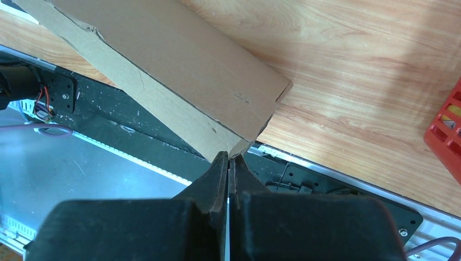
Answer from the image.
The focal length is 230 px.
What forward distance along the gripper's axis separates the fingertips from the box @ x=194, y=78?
6.9 cm or so.
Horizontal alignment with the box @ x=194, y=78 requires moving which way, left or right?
My answer: left.
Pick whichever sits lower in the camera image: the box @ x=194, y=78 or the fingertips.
In the camera image, the fingertips appear lower than the box @ x=194, y=78.
